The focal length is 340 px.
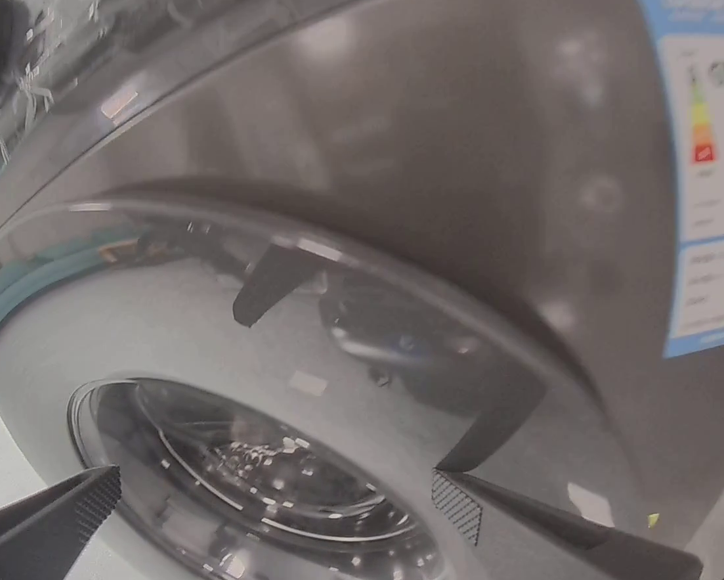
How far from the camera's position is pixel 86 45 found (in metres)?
0.070

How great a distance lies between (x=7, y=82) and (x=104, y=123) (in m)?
0.062

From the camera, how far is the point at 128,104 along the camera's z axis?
80 millimetres

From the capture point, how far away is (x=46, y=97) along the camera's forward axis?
0.251 ft

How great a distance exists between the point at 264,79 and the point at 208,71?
0.056ft

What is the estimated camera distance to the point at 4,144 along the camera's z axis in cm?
8.4

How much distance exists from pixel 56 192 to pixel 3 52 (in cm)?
7.0

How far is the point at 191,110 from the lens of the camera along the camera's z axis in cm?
8.1

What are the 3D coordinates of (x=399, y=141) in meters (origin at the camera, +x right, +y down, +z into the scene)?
(0.010, -0.036, 0.081)

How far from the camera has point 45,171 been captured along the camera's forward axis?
9.0 centimetres

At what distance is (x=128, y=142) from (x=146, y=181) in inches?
0.55

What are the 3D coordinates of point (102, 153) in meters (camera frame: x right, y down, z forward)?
(-0.083, -0.047, 0.087)

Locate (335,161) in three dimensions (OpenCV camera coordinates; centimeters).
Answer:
(-0.6, -3.2, 8.4)

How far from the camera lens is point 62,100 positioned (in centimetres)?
7.8

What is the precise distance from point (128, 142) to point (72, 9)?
56 mm

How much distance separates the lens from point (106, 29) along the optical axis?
0.069 m

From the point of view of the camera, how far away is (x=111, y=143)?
0.085m

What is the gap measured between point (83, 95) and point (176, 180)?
0.048 metres
